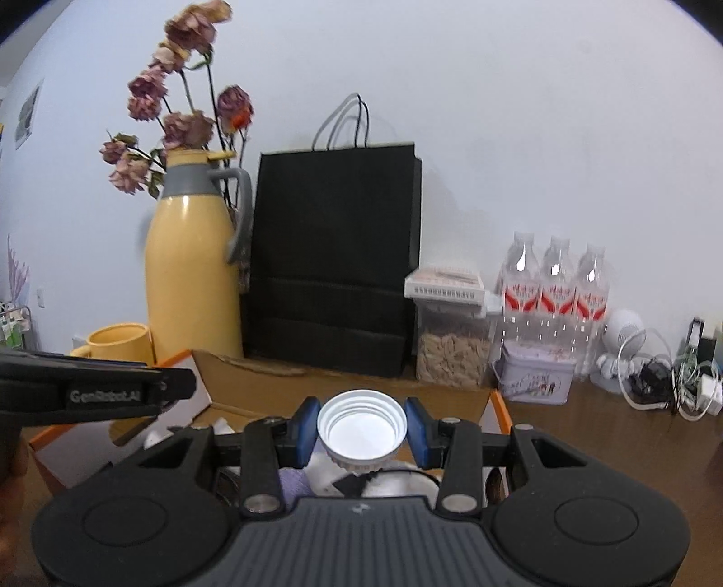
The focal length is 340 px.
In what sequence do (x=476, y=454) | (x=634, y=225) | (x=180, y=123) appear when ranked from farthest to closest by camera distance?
(x=634, y=225), (x=180, y=123), (x=476, y=454)

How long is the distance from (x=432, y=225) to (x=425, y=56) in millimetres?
317

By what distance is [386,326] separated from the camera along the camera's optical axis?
463mm

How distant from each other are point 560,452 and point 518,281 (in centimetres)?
44.3

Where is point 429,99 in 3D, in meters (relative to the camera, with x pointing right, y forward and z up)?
(0.113, 0.464, 0.381)

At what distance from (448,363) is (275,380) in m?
0.231

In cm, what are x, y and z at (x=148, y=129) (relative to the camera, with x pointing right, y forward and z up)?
(-55.0, 62.2, 50.4)

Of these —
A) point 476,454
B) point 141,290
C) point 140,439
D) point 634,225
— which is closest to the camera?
point 476,454

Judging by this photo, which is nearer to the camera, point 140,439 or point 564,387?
point 140,439

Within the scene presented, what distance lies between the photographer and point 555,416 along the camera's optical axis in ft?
1.223

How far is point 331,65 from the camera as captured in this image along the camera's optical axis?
19.05 inches

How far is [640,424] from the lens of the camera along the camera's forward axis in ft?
1.088

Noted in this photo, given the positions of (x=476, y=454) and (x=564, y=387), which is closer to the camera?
(x=476, y=454)

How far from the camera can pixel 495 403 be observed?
10.69 inches

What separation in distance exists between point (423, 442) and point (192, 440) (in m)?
0.068

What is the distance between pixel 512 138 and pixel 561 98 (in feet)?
0.443

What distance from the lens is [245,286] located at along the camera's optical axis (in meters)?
0.525

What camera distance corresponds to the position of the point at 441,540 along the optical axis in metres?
0.046

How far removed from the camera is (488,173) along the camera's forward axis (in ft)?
1.562

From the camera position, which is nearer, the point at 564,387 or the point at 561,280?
the point at 564,387

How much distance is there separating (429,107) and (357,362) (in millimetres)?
436

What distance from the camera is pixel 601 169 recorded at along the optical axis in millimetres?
413

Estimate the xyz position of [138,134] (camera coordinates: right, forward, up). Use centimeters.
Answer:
(-59.5, 63.5, 50.6)
